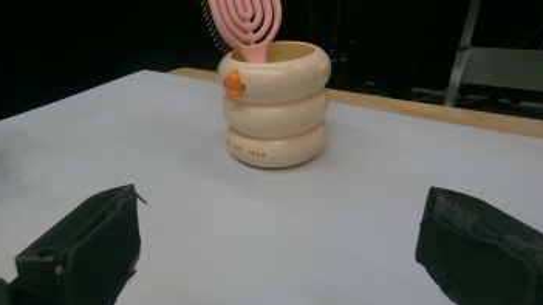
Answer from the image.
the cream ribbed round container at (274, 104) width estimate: 9.4 centimetres
